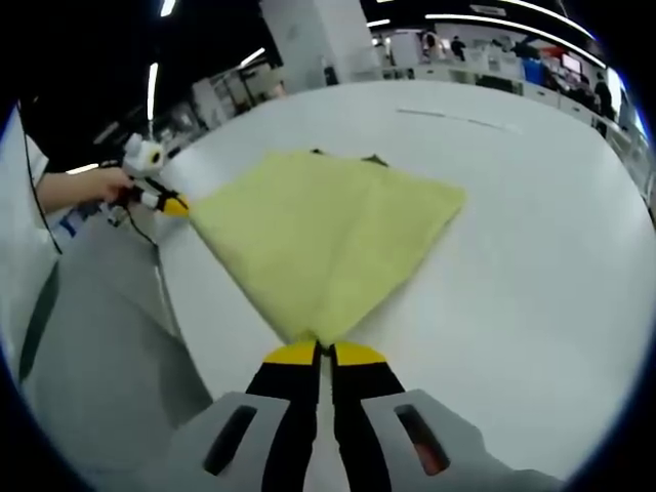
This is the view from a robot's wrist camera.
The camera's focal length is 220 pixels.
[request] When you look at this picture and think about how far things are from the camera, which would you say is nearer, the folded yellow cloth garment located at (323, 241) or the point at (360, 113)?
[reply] It looks like the folded yellow cloth garment located at (323, 241) is nearer.
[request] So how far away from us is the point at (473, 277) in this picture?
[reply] That's 13 cm.
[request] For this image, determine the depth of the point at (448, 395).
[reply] The depth is 9 cm.
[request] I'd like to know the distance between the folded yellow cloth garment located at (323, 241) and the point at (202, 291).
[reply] Roughly 14 cm in a straight line.
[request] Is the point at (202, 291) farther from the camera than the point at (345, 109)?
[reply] Nope.
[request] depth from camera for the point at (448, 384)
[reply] Around 9 cm.
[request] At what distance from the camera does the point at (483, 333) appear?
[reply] Depth: 10 cm.
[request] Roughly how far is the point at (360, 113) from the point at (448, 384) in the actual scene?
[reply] Roughly 57 cm.
